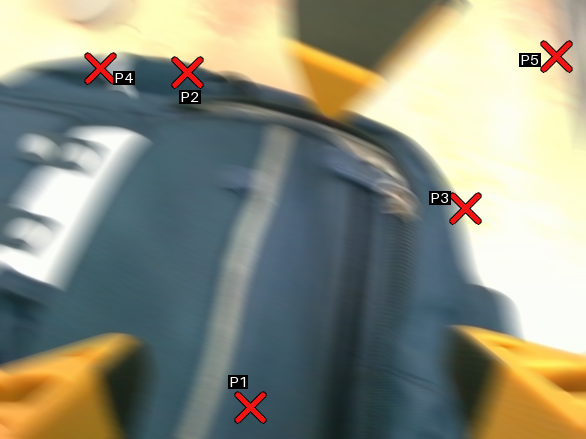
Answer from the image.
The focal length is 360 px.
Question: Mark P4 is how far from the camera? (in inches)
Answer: 11.5 inches

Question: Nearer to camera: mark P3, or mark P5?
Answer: mark P3

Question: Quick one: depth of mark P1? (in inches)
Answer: 5.8 inches

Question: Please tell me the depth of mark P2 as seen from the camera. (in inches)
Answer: 10.9 inches

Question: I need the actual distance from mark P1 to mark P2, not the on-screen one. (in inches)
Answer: 9.5 inches

